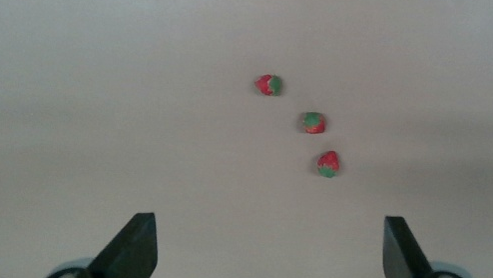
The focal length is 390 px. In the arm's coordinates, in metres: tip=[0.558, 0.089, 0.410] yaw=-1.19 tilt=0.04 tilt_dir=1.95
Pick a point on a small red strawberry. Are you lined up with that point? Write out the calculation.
Small red strawberry: at (328, 165)
Going straight down, the gripper lands at: (301, 90)
Error right in the image ≈ 0.039 m
Error up in the image ≈ -0.107 m
Image right, in the arm's axes = (cos(yaw), sin(yaw)) = (cos(-1.19), sin(-1.19)) = (0.372, -0.928)
Image up, in the arm's axes = (-sin(yaw), cos(yaw)) = (0.928, 0.372)
Move = error right × image right + error up × image up = 0.039 × (0.372, -0.928) + (-0.107) × (0.928, 0.372) = (-0.085, -0.076) m
New position = tip + move = (0.558, 0.089) + (-0.085, -0.076) = (0.473, 0.013) m
Length of the move = √((-0.085)² + (-0.076)²) = 0.114 m
Lined up (within 0.02 m)? 0.114 ≥ 0.02, so no
